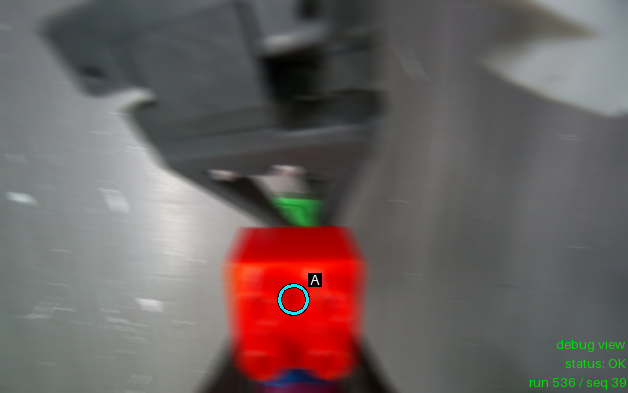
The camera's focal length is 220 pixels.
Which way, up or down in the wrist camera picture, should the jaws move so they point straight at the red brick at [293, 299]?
up
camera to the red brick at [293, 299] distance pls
2 inches
